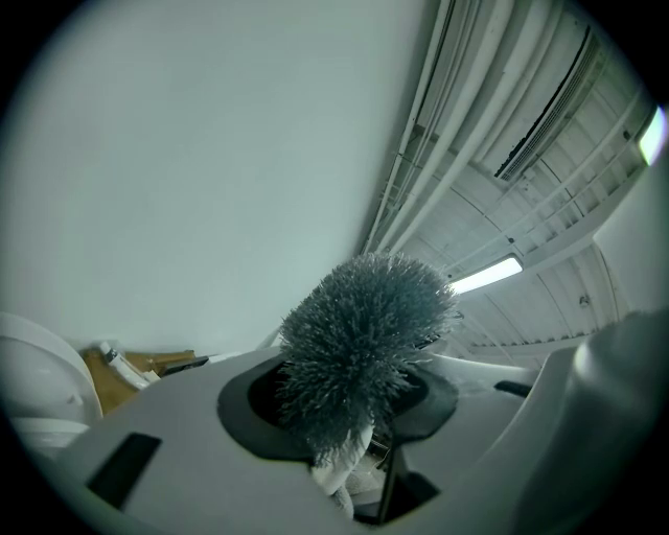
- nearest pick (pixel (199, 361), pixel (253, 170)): pixel (253, 170)
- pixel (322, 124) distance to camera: 0.484 m
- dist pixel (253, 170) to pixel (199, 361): 0.832 m
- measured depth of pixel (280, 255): 0.892 m
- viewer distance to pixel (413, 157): 1.097 m
